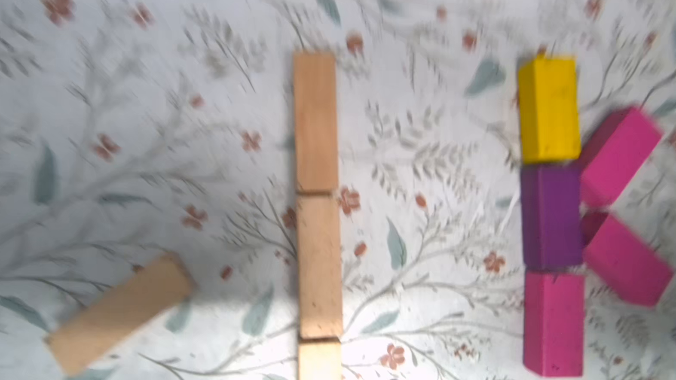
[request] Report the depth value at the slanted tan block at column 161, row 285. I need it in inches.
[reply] About 6.1in from the camera.
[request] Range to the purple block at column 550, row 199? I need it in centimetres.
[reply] Maybe 17.7cm.
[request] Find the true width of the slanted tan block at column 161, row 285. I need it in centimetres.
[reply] Looks like 2.4cm.
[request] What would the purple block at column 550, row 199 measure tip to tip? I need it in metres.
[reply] Around 0.060m, longest side.
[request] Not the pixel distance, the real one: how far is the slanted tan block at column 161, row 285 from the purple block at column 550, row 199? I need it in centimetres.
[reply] Estimated: 23.3cm.
